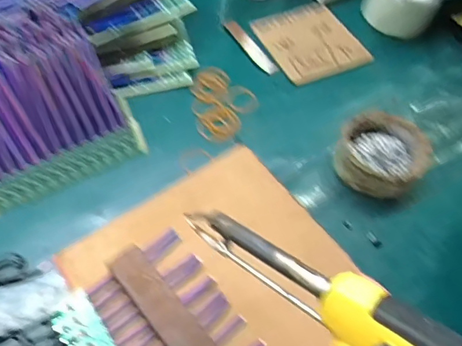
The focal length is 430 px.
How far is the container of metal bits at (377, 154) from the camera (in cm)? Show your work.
Edge pixels: (333, 154), (433, 154)
Physical size ≈ 10.0 cm
Size in the image = 433 - 333 = 100 px
Depth = focal length × physical size / size in the image = 430 × 10.0 / 100 = 43.0 cm
